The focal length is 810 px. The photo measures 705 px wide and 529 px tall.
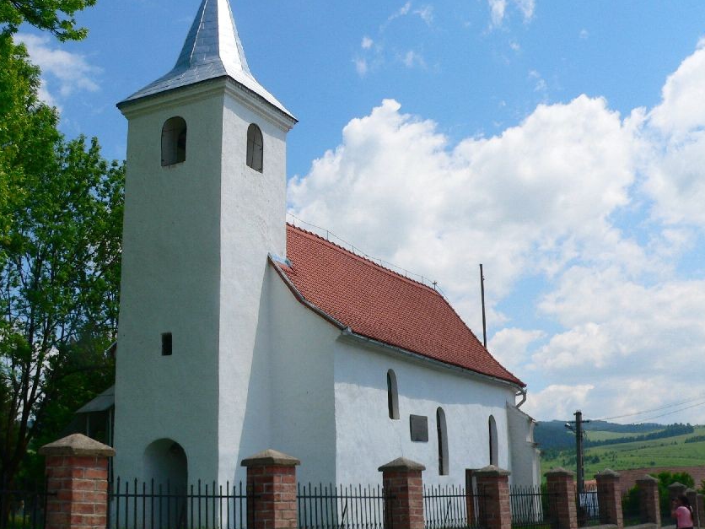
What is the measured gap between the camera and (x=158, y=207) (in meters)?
17.6

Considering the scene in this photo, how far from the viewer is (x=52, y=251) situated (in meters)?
23.8

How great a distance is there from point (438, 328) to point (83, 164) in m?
12.0

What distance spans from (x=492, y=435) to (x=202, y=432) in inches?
462

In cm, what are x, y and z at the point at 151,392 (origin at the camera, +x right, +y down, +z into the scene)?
(-416, 265, 1678)

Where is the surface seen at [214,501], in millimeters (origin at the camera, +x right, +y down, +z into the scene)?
(-1574, 2703, 9276)

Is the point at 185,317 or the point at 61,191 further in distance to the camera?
the point at 61,191

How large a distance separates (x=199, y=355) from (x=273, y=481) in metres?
6.89

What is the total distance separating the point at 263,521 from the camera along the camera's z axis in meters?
9.84

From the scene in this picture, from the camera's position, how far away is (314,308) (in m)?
17.0

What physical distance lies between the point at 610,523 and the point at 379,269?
9957mm

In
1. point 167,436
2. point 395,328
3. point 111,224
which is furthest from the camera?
point 111,224

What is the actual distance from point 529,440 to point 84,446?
67.7ft

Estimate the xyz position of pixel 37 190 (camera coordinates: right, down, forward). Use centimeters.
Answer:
(-910, -215, 2334)

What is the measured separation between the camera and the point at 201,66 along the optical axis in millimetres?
18328

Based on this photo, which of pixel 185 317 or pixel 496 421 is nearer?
pixel 185 317

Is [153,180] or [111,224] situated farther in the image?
[111,224]

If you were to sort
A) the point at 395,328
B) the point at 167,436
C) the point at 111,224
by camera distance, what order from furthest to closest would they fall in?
the point at 111,224 → the point at 395,328 → the point at 167,436

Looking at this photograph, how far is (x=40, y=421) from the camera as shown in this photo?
24740 mm

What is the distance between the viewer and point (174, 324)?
16.8 metres

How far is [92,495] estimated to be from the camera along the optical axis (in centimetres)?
772

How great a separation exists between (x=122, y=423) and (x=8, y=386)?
29.2 ft

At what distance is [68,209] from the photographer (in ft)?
79.9
